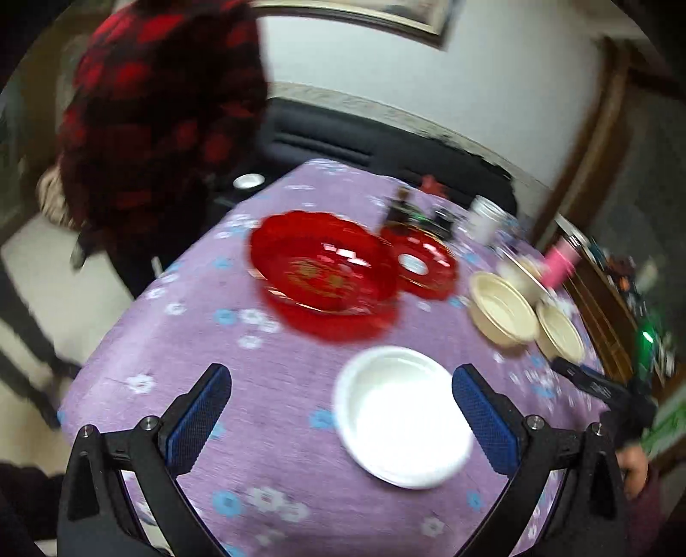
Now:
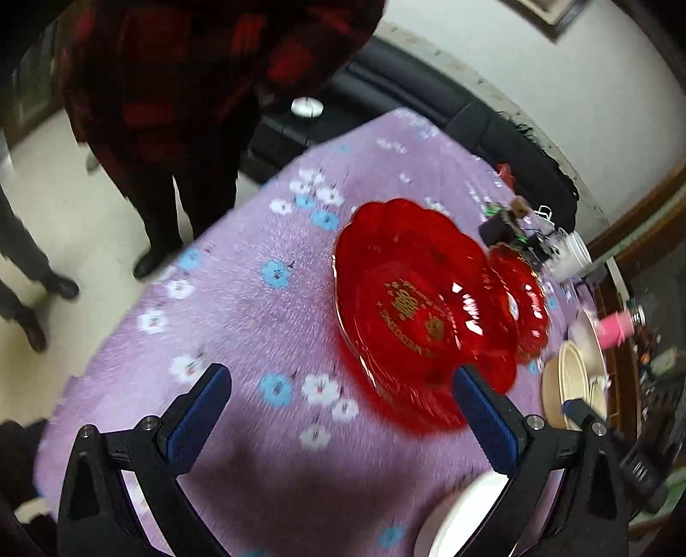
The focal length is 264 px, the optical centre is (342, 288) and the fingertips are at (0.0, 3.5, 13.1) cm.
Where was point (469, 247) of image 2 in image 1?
[350, 227]
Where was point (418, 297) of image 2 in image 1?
[317, 266]
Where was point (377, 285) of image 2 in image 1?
[283, 264]
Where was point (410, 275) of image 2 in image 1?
[308, 254]
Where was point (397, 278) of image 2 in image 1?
[297, 258]
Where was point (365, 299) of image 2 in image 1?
[274, 270]
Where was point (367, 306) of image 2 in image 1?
[275, 273]
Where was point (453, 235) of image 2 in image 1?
[335, 223]
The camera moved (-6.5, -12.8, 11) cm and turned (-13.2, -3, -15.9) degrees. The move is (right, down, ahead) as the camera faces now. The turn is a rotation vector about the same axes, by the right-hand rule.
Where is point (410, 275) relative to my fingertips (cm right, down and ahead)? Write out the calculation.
Same point in image 1: (308, 254)
Lens distortion: small
Without the rotation = (308, 254) rotated by (13.2, 3, 15.9) degrees = (340, 183)
Parallax in y = 183 - 275 = -92 px
Pixels from centre = 183 - 288 = -105 px
Depth = (focal length × move down - pixels from centre × move ahead) / parallax = (264 × (-12.8) - (-105) × 11) / (-92) = (-3379.2 - (-1155)) / (-92) = -2224.2 / (-92) = 24.2 cm
Right of the camera ≈ 6.4 cm
Down from the camera ≈ -1.2 cm
From the fingertips = (right, down, depth) - fingertips = (6.4, -1.2, 24.2) - (0.0, 3.5, 13.1) = (6.4, -4.7, 11.1) cm
Between the fingers? no
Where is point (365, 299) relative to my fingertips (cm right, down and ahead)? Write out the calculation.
Same point in image 1: (274, 270)
Lens distortion: small
Without the rotation = (274, 270) rotated by (13.2, 3, 15.9) degrees = (302, 191)
Parallax in y = 191 - 299 = -108 px
Pixels from centre = 191 - 288 = -97 px
Depth = (focal length × move down - pixels from centre × move ahead) / parallax = (264 × (-12.8) - (-97) × 11) / (-108) = (-3379.2 - (-1067)) / (-108) = -2312.2 / (-108) = 21.4 cm
Right of the camera = (x - centre x) × depth / focal length = (365 - 342) × 21.4 / 264 = 1.9 cm
Down from the camera = (y - centre y) × depth / focal length = (299 - 288) × 21.4 / 264 = 0.9 cm
From the fingertips = (right, down, depth) - fingertips = (1.9, 0.9, 21.4) - (0.0, 3.5, 13.1) = (1.9, -2.6, 8.3) cm
Between the fingers? no
